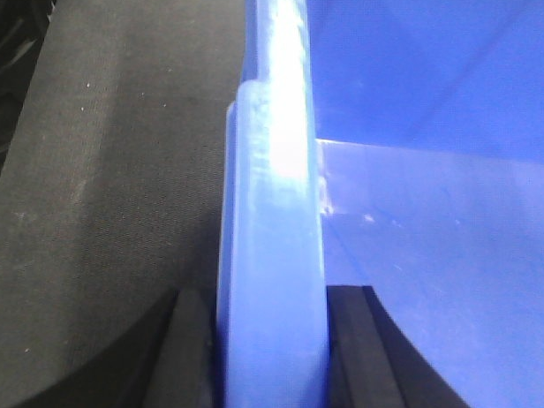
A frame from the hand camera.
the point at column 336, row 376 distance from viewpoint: 81 millimetres
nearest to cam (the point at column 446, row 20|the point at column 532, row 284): the point at column 446, row 20
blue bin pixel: column 272, row 259
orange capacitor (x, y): no orange capacitor in view
